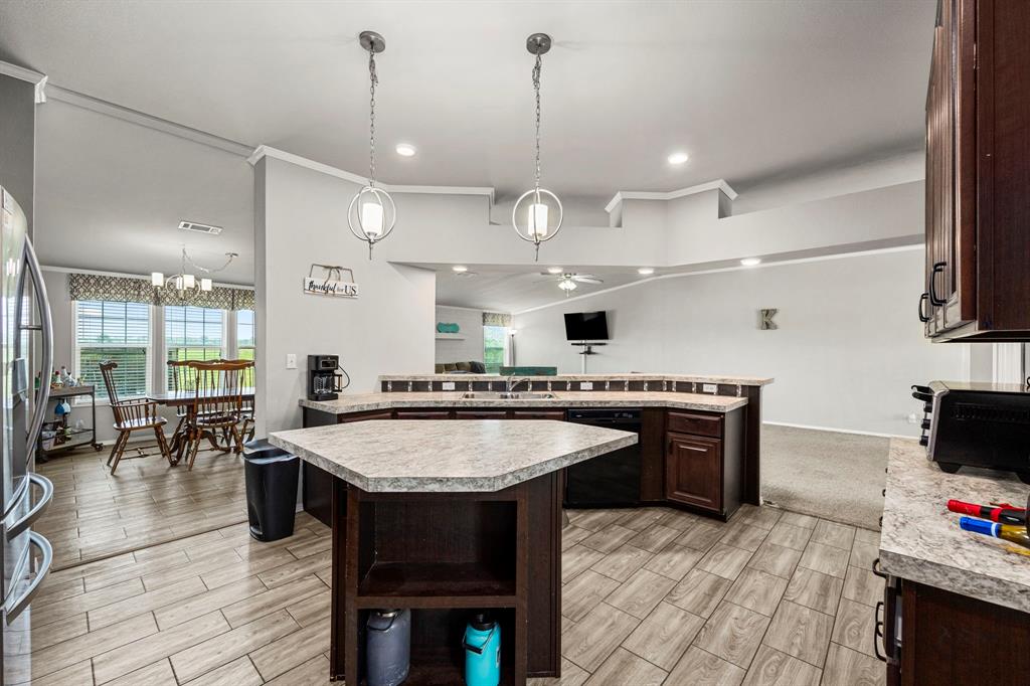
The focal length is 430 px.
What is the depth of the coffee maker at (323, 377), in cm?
331.6
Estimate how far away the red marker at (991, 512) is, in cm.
97.2
